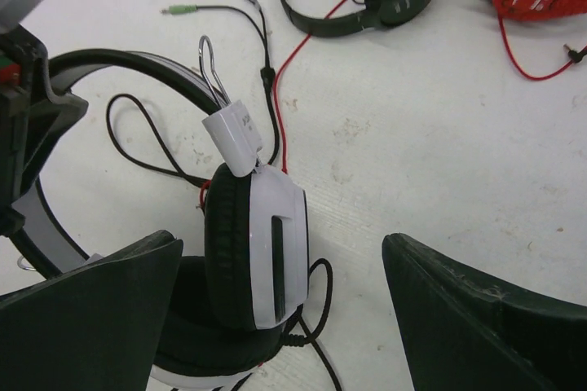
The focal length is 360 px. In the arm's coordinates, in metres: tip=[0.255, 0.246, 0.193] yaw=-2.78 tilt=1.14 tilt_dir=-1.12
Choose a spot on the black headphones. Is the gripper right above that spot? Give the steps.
Black headphones: at (374, 16)
Going straight down, the gripper lands at: (299, 251)
Gap right in the picture ≈ 0.061 m
Gap up in the picture ≈ 0.239 m
Picture right, in the arm's axes = (cos(yaw), sin(yaw)) = (cos(-2.78), sin(-2.78)) = (-0.935, -0.354)
Picture up, in the arm's axes = (-sin(yaw), cos(yaw)) = (0.354, -0.935)
Move = gap right × picture right + gap up × picture up = 0.061 × (-0.935, -0.354) + 0.239 × (0.354, -0.935) = (0.028, -0.245) m
Target = tip + move = (0.255, 0.246) + (0.028, -0.245) = (0.283, 0.001) m
Length of the move = √(0.028² + (-0.245)²) = 0.247 m
Lined up (within 0.02 m)? 0.247 ≥ 0.02, so no
